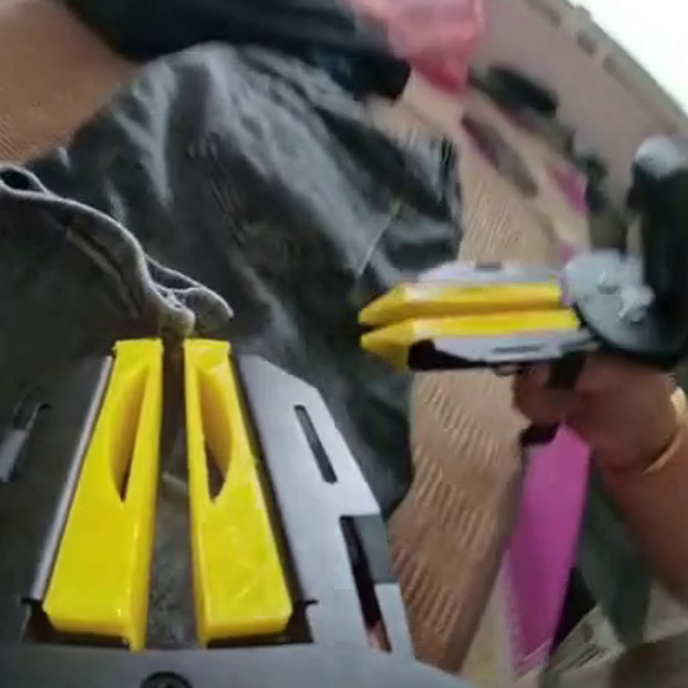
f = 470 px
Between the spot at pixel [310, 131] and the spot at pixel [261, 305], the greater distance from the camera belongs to the spot at pixel [310, 131].
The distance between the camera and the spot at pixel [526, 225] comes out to 34.2 inches.
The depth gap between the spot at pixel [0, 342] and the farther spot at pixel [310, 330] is 6.4 inches.
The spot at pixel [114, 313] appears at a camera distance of 10.2 inches.
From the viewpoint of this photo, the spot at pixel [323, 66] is 24.7 inches away.
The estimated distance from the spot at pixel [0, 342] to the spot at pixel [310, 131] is 16.0 inches.
